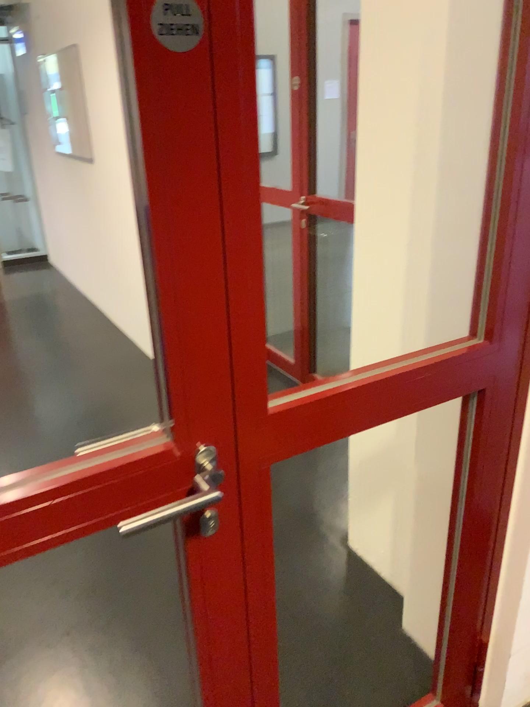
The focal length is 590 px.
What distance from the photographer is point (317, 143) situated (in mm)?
2820

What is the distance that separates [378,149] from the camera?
1.54 m

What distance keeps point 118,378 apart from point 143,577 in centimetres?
171

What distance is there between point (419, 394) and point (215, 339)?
1.42 feet

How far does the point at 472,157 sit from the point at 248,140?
2.31 feet

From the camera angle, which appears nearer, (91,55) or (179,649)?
(179,649)

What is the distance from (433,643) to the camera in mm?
1486

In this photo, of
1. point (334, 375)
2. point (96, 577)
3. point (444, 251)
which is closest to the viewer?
point (334, 375)

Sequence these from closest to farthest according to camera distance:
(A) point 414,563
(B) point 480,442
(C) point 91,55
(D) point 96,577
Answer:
(B) point 480,442
(A) point 414,563
(D) point 96,577
(C) point 91,55

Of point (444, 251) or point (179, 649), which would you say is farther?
point (179, 649)

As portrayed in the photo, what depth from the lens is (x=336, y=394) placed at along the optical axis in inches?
36.9

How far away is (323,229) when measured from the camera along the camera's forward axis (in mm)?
3072

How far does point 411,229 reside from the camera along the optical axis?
1456 mm

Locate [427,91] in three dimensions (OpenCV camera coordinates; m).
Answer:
(0.37, -0.58, 1.34)

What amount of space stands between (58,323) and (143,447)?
4.05 metres

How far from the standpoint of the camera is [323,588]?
200cm

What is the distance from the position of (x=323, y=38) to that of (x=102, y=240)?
2166 millimetres

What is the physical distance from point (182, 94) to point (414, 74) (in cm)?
100

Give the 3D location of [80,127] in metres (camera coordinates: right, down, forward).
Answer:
(-1.27, -1.51, 4.06)

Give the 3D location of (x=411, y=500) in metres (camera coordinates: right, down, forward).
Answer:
(0.44, 0.46, 1.75)

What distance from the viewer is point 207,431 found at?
2.75ft

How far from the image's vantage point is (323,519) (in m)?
2.32

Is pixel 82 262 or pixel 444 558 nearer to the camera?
pixel 444 558
